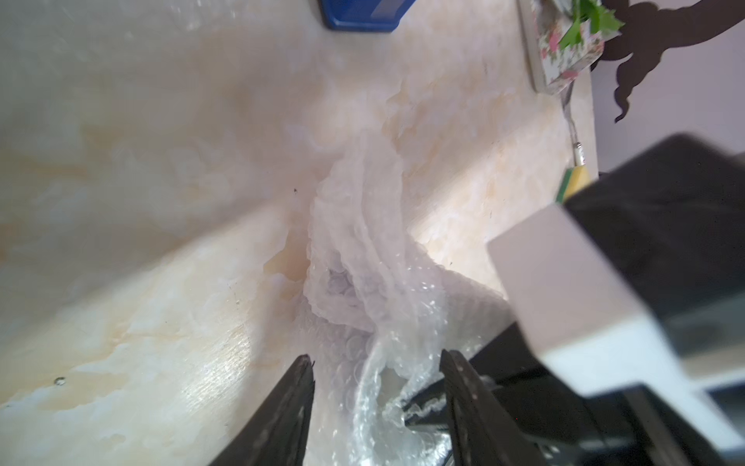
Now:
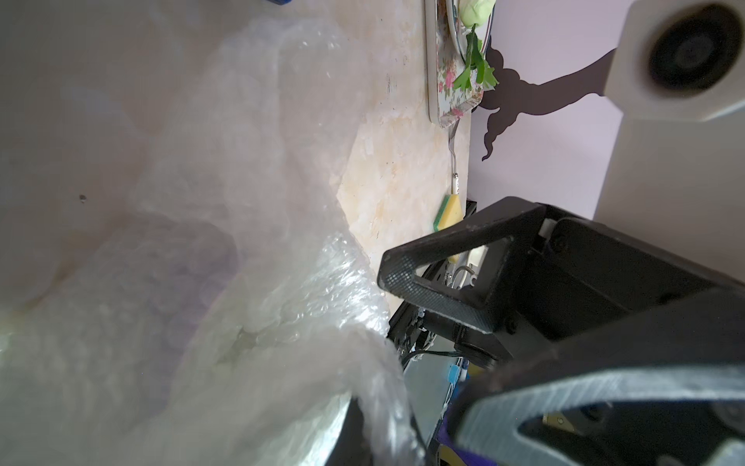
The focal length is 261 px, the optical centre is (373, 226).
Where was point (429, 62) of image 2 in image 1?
[526, 32]
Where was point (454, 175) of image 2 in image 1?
[576, 144]
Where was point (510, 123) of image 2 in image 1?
[651, 68]
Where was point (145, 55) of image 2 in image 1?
[317, 96]
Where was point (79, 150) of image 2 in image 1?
[292, 161]
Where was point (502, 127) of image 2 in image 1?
[640, 76]
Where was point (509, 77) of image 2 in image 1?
[640, 13]
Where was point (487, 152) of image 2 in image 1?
[621, 110]
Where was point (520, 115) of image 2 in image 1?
[667, 53]
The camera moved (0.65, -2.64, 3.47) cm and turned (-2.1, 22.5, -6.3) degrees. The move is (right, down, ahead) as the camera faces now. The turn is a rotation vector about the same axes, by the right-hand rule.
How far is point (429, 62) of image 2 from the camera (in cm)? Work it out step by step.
Same point in image 1: (526, 32)
Lens distortion: small, but non-square pixels can throw off triangulation
Depth ≈ 32.8 cm
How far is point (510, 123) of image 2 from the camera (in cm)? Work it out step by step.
Same point in image 1: (651, 68)
Lens distortion: small, but non-square pixels can throw off triangulation
Depth ≈ 53.2 cm
